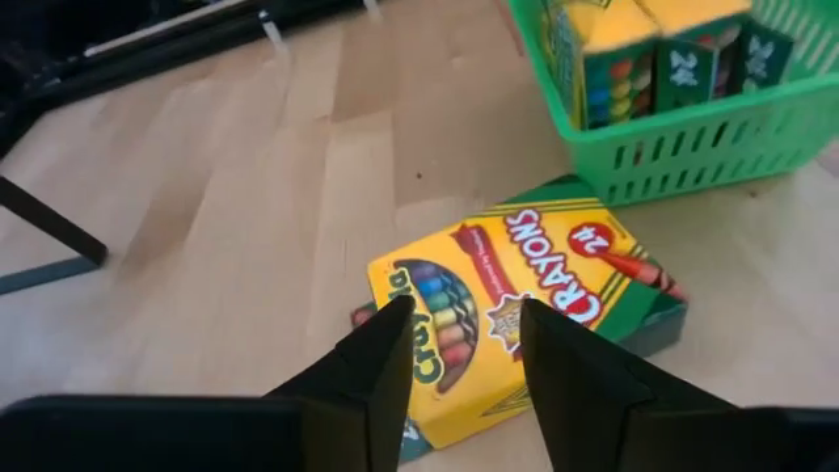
**wrist camera vertical offset from the tool axis to the green slotted plastic tray at column 682, row 150
A. 3.2 cm up
B. 3.2 cm down**
A

**Estimate how far the green slotted plastic tray at column 682, row 150 sits to the left or right of the gripper tips.
A. 9.3 cm right
B. 9.3 cm left**
A

**Robot self-check: advance 14 cm in gripper direction; still short of the green slotted plastic tray at column 682, row 150?
A. No
B. Yes**
A

